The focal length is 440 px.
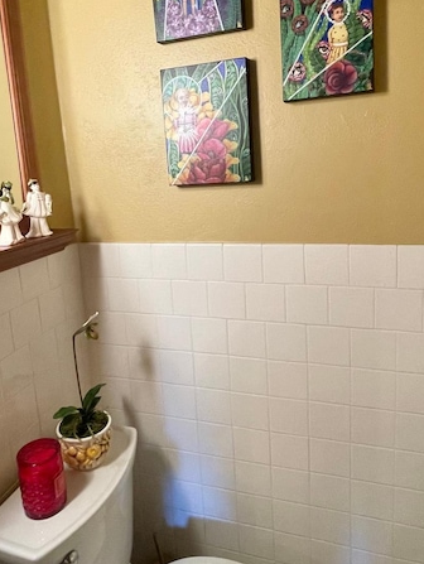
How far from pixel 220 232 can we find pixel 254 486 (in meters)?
0.76

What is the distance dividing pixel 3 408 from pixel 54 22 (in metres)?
1.04

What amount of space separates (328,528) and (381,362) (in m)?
0.52

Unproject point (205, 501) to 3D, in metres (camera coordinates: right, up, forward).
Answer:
(-0.03, -0.66, 1.45)

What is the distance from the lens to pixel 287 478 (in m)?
1.34

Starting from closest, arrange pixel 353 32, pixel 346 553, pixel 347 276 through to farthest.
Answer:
pixel 353 32, pixel 347 276, pixel 346 553

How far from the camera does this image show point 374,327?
3.77ft

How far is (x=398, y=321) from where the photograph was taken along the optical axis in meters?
1.13

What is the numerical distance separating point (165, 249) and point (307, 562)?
39.2 inches

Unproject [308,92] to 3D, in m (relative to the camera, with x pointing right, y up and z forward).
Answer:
(0.23, 0.46, 1.01)

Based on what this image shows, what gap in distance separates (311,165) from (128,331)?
0.72m

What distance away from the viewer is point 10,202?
1.04 meters

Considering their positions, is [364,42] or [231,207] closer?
[364,42]

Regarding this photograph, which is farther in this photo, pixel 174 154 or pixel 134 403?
pixel 134 403

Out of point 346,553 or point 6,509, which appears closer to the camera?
point 6,509

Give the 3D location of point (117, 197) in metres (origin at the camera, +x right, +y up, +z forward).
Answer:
(-0.28, 0.25, 1.25)

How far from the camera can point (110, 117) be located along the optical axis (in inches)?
46.8

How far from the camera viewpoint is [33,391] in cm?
118

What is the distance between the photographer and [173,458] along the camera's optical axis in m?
1.44

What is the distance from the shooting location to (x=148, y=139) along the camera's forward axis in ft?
3.84

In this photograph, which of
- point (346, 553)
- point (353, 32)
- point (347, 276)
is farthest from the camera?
point (346, 553)

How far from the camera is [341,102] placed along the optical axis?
102 cm

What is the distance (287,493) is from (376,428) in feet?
1.11
